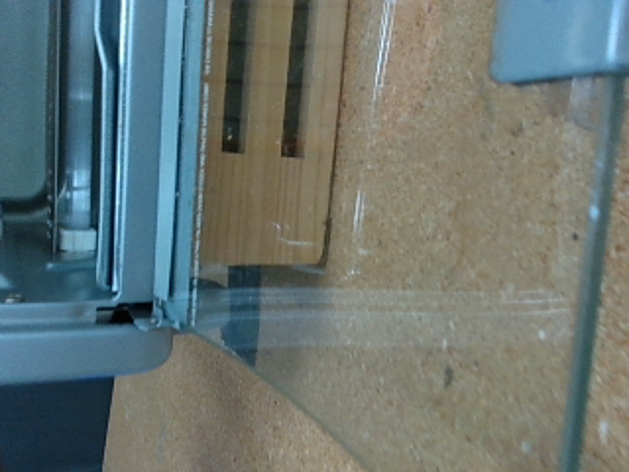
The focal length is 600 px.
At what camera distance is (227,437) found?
1.207ft

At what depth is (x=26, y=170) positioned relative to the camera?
40.3cm

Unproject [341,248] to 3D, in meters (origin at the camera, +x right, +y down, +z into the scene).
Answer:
(0.007, 0.006, 0.245)

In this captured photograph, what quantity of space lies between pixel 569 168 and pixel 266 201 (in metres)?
0.122

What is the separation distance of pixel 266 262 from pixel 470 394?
0.101 metres

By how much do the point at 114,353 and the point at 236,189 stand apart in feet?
0.243

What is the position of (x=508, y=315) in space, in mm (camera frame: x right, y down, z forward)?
(50, 22, 165)

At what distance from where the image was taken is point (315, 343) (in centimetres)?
26.5

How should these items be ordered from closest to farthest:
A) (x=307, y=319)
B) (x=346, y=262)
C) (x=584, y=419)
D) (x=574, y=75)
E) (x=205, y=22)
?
(x=574, y=75) → (x=584, y=419) → (x=205, y=22) → (x=346, y=262) → (x=307, y=319)

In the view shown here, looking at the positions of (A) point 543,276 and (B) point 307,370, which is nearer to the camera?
(A) point 543,276

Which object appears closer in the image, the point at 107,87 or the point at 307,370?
the point at 107,87

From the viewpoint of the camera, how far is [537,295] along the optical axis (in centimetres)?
15.7

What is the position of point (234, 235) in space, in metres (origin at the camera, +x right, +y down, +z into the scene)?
(-0.035, 0.000, 0.236)

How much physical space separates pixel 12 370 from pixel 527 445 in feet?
0.536

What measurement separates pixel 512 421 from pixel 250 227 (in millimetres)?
122

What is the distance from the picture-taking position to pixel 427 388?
0.196 meters

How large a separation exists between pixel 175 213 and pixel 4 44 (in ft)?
0.890

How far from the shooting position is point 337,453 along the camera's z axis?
24.9cm

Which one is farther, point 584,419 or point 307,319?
point 307,319

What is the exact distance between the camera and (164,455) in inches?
19.78

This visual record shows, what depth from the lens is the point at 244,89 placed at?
22.7cm

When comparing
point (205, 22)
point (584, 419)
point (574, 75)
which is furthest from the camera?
point (205, 22)

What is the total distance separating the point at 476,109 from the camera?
17.8 centimetres
